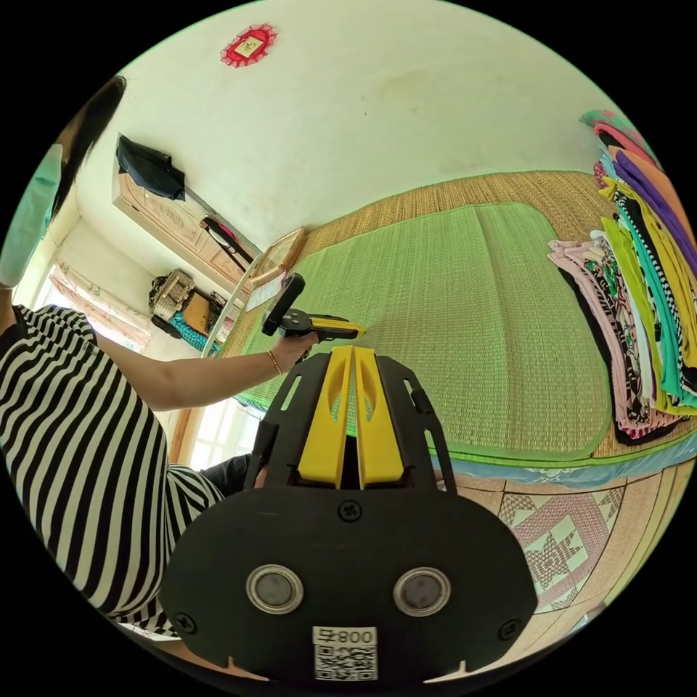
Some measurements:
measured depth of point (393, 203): 29.7 inches
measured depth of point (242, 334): 38.2 inches
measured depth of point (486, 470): 10.7 inches
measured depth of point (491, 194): 19.4 inches
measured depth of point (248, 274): 46.0 inches
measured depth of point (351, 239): 31.5 inches
